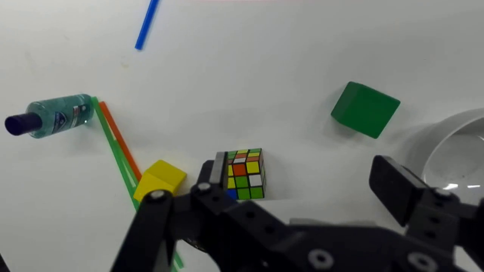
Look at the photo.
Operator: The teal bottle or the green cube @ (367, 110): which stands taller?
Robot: It's the teal bottle.
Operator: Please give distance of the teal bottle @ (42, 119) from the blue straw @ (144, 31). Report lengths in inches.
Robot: I'd say 6.6 in.
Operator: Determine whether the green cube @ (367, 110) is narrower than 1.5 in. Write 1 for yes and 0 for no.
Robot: 0
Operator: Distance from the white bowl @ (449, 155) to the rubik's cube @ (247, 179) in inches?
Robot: Just about 10.6 in.
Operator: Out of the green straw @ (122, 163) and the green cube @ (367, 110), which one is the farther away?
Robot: I think the green straw.
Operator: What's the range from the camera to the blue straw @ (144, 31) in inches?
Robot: The depth is 14.7 in.
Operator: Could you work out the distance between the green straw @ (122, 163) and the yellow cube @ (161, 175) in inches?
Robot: Best guess: 3.1 in.
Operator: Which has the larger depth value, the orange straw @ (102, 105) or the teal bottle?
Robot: the orange straw
